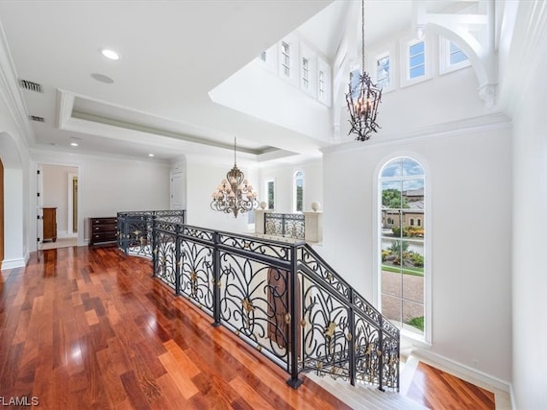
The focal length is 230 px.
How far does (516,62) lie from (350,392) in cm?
329

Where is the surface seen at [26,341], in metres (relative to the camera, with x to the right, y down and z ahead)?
(-2.22, 1.23, 2.19)

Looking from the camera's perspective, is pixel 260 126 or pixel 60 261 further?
pixel 60 261

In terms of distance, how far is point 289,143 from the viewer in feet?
17.6

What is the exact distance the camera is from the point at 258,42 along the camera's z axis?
2.10m

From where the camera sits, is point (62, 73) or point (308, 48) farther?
point (308, 48)

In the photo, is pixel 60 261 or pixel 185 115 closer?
pixel 185 115

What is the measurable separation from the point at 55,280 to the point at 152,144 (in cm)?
365

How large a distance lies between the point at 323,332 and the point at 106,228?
7.19m

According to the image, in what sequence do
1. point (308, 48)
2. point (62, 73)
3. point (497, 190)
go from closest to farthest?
1. point (62, 73)
2. point (497, 190)
3. point (308, 48)

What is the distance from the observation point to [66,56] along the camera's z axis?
2.35 metres

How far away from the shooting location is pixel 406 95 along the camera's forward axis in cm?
432

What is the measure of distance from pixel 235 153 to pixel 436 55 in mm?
5164

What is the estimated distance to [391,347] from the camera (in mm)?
3631

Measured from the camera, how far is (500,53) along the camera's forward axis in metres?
2.77

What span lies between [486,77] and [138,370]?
507 centimetres

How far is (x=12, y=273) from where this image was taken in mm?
4264

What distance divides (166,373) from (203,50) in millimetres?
2752

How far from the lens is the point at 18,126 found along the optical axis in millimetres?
4109

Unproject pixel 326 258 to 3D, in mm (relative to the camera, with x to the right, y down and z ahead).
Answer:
(1331, 1334, 5728)

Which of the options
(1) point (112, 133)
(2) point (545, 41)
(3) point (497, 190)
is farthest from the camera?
(1) point (112, 133)

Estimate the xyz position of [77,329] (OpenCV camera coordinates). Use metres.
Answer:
(-1.92, 1.23, 2.37)

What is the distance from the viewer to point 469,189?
3.69 meters
